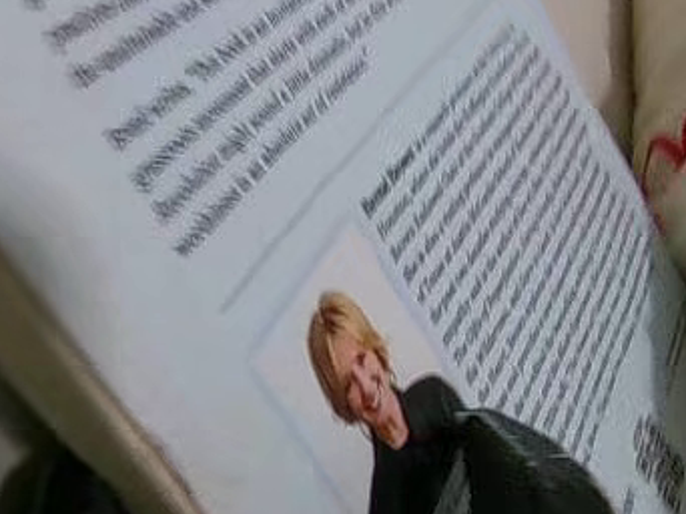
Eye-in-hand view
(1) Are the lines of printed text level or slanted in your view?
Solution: Slanted
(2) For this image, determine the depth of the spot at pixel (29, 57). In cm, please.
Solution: 7.2
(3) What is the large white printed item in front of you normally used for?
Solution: It is normally used for reading.
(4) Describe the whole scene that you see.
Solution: A white, book-like item covered in blurry dark text fills most of the view, with a printed portrait of a smiling, short-haired blonde person in black near the bottom. A black object, probably part of your gripper, overlaps the lower edge. Something beige with a red mark is at the right edge, and the lower left corner is dark.
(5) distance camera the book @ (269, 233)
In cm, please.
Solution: 9.3
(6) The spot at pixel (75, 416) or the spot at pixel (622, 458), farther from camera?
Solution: spot at pixel (622, 458)
